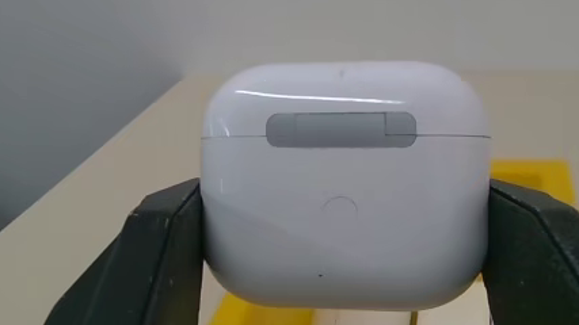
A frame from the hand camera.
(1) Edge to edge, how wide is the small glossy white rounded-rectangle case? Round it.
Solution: 2 inches.
